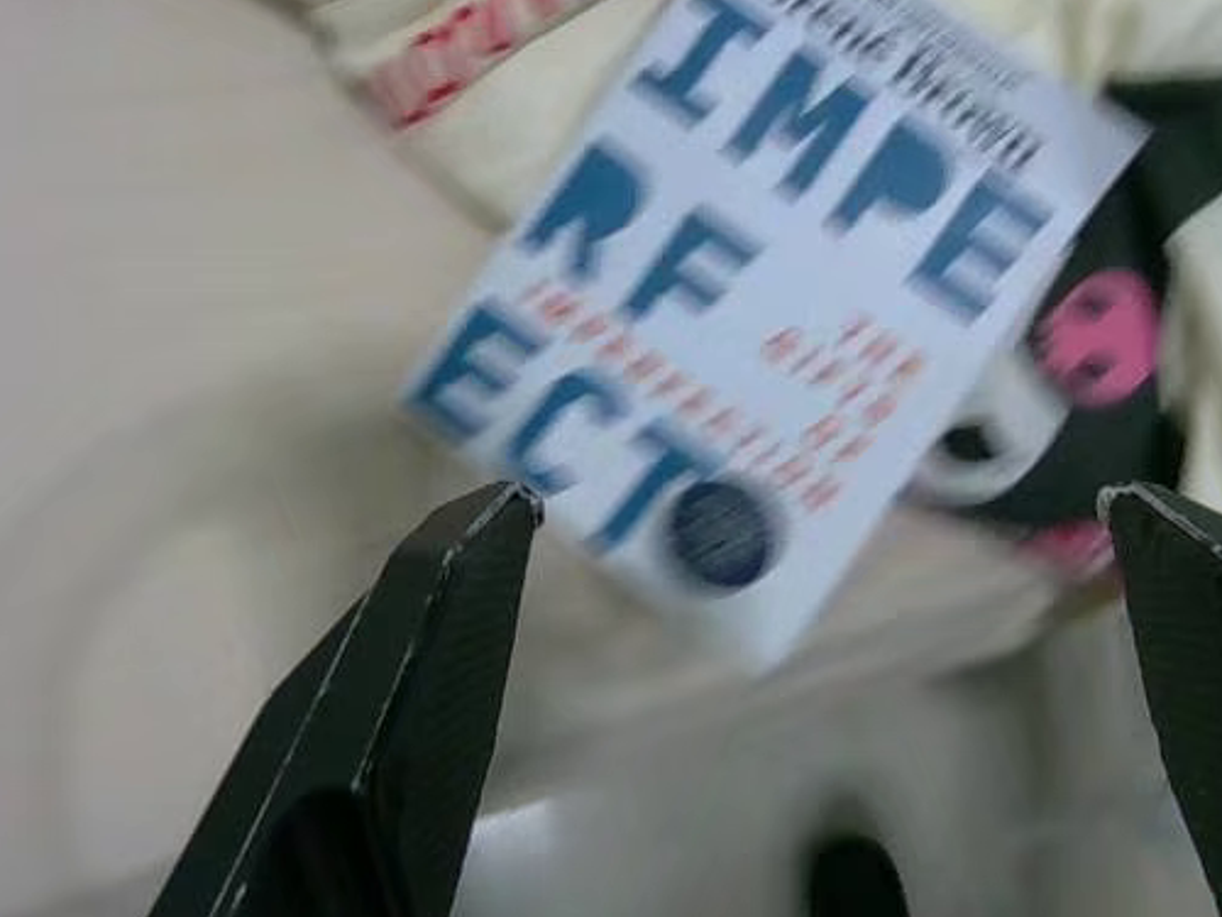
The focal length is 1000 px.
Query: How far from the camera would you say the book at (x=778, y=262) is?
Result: 11.9 in
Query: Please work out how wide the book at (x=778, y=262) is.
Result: 5.5 in
